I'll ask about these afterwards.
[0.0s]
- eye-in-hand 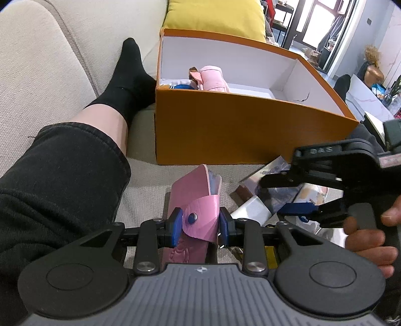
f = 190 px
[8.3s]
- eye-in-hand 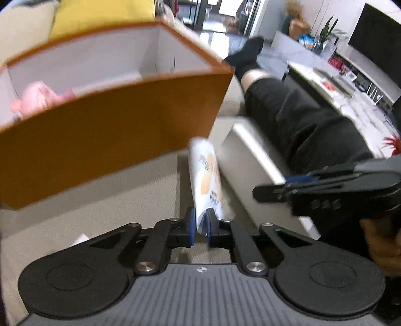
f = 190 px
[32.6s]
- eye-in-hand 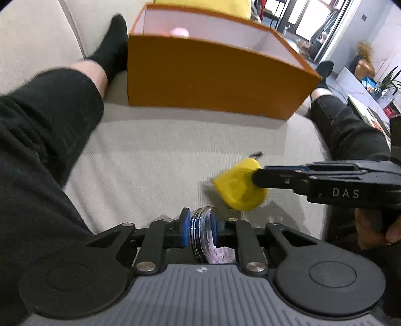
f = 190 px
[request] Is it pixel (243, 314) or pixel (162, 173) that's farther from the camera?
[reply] Pixel (162, 173)
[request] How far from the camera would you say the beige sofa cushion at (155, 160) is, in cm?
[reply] 22.8 centimetres
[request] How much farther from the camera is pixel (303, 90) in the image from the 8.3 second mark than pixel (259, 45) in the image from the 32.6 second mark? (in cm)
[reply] 27.5 centimetres
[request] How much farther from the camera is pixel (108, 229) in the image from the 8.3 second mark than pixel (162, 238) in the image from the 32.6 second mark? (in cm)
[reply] 9.3 centimetres
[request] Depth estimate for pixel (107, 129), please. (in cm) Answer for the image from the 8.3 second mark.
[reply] 15.6 centimetres
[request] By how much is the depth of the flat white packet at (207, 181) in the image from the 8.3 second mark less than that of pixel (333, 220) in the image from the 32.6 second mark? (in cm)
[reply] 4.9 centimetres
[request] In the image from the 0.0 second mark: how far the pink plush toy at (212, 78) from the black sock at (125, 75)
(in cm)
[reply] 19.6 centimetres
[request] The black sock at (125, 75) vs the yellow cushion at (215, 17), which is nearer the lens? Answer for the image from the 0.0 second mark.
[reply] The black sock
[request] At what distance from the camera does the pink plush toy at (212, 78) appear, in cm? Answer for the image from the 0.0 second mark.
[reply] 23.3 centimetres
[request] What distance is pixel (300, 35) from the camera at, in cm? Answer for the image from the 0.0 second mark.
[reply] 261.8 centimetres
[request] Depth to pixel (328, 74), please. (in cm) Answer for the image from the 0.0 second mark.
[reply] 214.1 centimetres
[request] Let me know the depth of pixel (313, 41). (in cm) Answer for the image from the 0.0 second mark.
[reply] 263.0 centimetres
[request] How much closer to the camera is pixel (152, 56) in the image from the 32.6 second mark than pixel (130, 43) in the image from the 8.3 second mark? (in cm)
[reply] 7.1 centimetres
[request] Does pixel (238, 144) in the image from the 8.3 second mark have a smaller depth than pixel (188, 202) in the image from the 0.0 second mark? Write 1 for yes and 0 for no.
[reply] 0
